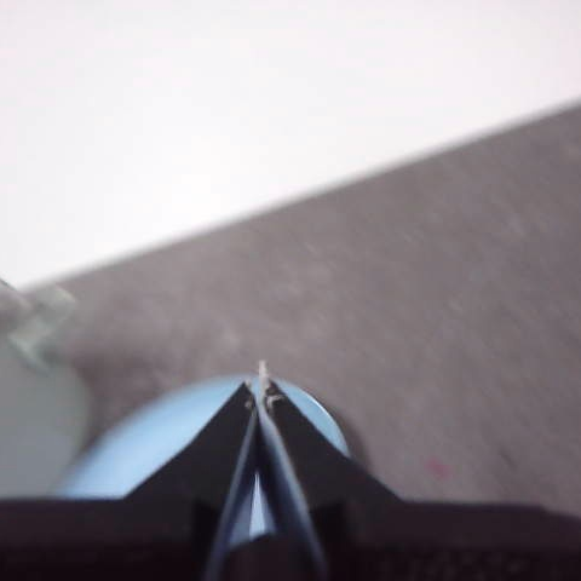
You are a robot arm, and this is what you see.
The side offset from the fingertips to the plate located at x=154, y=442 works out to eight centimetres left.
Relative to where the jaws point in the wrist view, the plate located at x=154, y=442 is eighteen centimetres down.
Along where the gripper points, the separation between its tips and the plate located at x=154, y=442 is twenty-two centimetres.
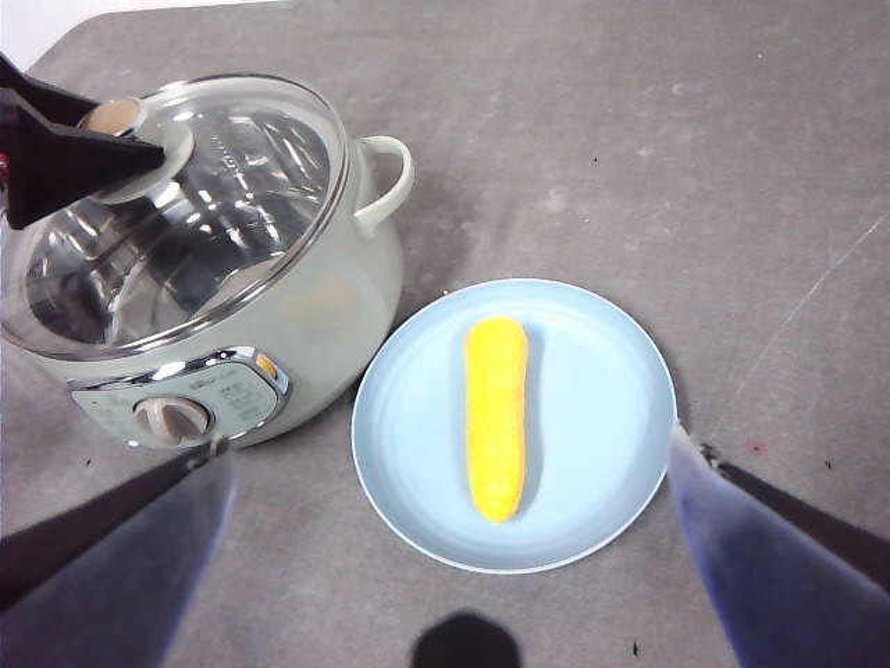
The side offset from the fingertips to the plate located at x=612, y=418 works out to ten centimetres right.
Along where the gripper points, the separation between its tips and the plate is twenty-three centimetres.
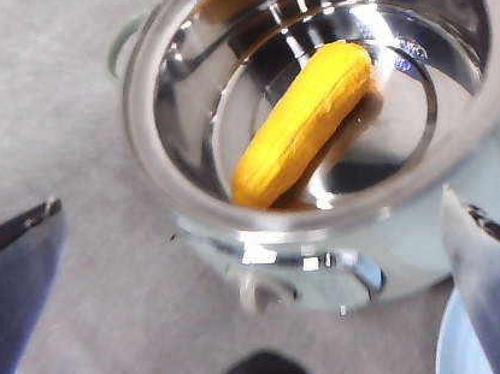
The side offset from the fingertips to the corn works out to three centimetres right.
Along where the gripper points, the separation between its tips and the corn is twenty centimetres.
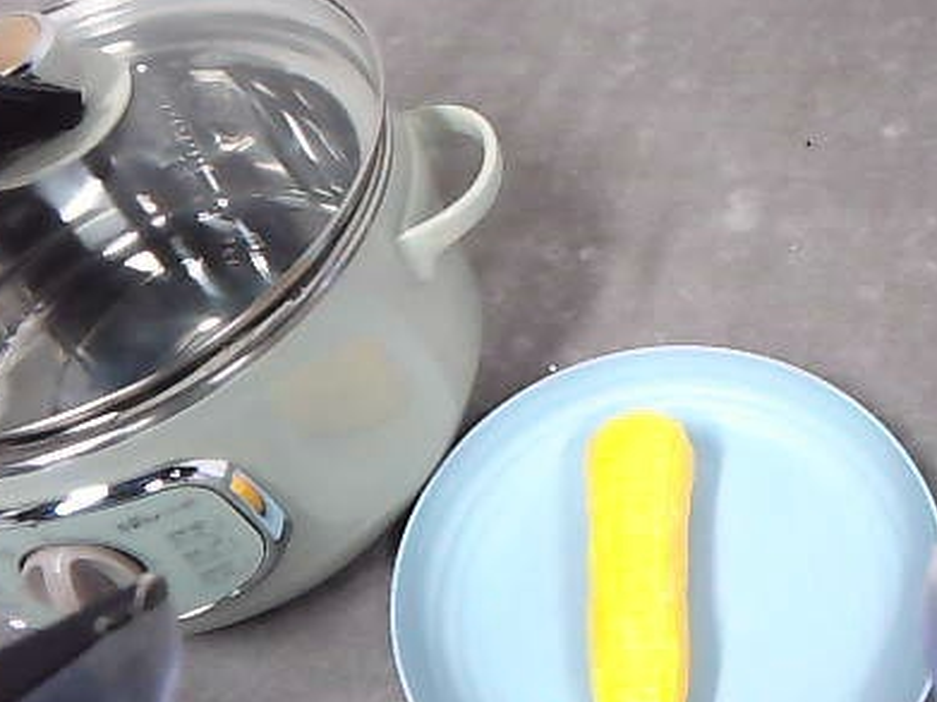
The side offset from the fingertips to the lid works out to eighteen centimetres left.
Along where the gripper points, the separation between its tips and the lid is thirty-eight centimetres.
